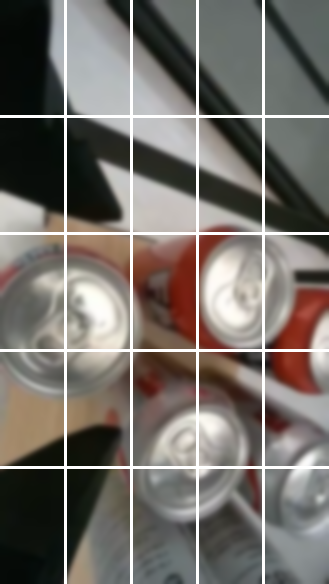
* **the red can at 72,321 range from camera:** 0.111 metres
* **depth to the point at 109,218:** 0.102 metres
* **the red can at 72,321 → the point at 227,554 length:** 0.159 metres
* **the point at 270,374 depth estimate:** 0.181 metres
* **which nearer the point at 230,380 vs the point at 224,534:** the point at 224,534
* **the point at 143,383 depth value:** 0.153 metres
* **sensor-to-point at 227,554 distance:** 0.161 metres
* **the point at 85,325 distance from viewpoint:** 0.113 metres
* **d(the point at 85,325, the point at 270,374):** 0.123 metres
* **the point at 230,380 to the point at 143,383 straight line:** 0.114 metres
